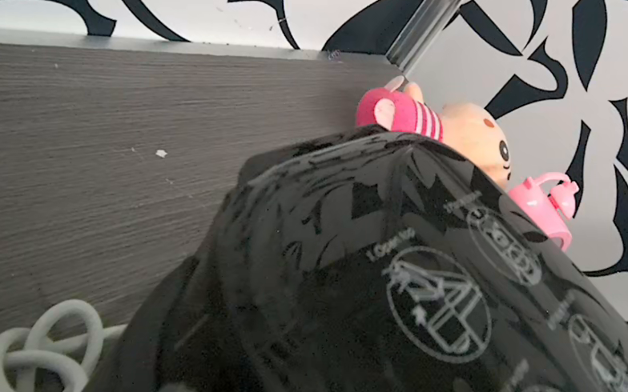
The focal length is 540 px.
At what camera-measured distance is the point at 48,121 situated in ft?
1.313

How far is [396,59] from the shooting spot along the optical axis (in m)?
0.798

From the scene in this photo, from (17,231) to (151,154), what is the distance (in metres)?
0.108

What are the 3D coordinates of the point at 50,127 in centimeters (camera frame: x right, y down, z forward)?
(-17.3, -4.7, 39.8)

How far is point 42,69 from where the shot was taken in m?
0.425

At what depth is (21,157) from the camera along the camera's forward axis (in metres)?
0.373

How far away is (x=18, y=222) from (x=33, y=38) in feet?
0.567

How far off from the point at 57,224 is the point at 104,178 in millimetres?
48

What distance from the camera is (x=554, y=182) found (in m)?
0.488

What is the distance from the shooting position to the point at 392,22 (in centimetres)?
74.7

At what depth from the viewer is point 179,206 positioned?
0.413 metres

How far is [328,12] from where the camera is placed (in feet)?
2.159

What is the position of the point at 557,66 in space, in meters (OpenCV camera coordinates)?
(0.319, -0.157, 0.646)

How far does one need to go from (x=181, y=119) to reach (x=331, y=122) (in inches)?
6.74

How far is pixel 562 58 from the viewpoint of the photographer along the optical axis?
64.0 cm

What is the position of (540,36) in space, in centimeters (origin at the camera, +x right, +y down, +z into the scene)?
(30.1, -19.7, 65.5)
